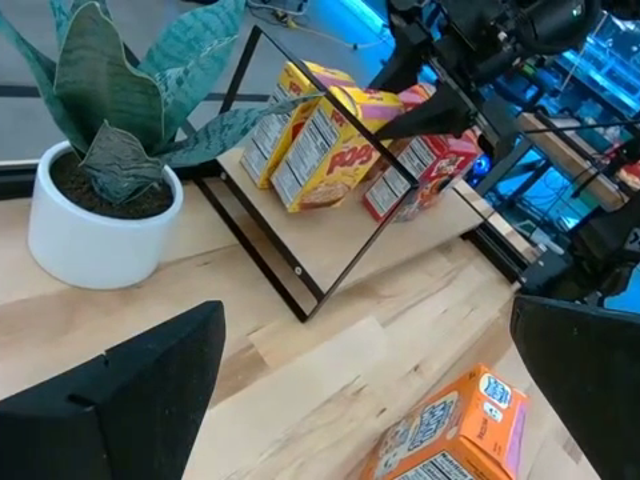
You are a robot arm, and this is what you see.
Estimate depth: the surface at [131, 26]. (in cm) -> 228.5 cm
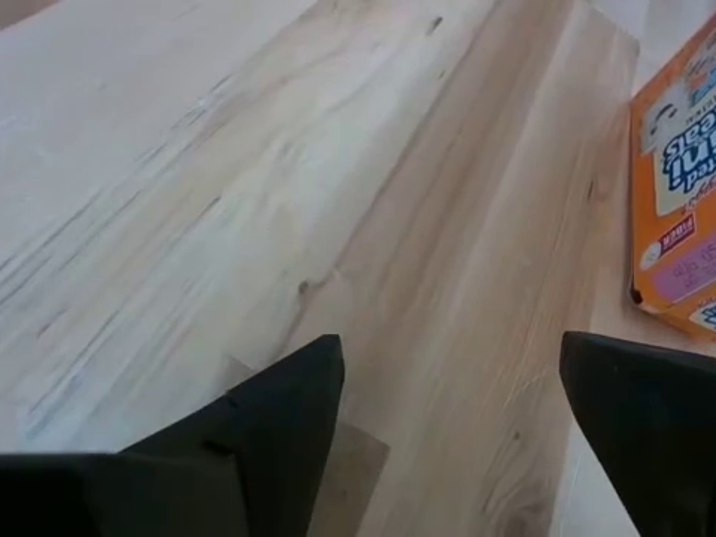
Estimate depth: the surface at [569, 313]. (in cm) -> 14.1 cm
